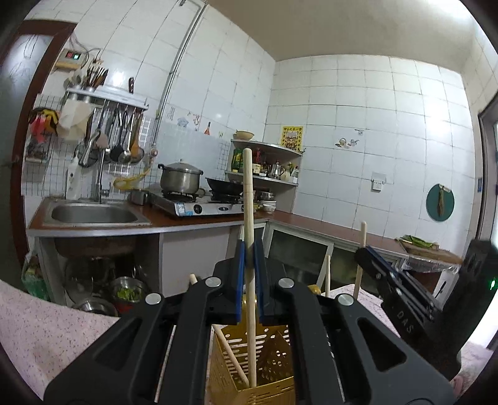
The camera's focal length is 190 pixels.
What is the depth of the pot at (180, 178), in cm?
111.6
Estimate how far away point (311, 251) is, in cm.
131.3
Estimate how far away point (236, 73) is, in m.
1.675
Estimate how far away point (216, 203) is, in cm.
115.8
